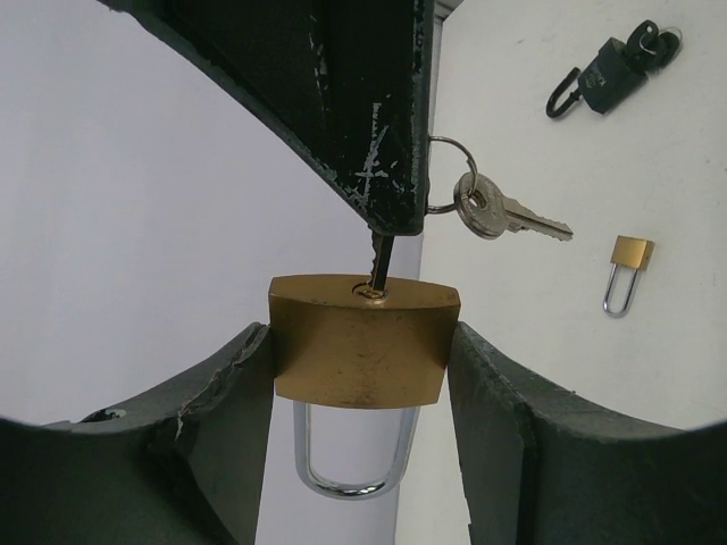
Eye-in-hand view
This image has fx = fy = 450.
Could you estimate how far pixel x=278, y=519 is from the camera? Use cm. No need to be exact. 64 cm
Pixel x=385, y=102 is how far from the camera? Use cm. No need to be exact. 10 cm
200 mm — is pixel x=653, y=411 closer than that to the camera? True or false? False
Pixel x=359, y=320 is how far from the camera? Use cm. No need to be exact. 13 cm
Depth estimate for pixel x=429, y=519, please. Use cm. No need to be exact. 61 cm
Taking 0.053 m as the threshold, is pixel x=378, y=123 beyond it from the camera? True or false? True
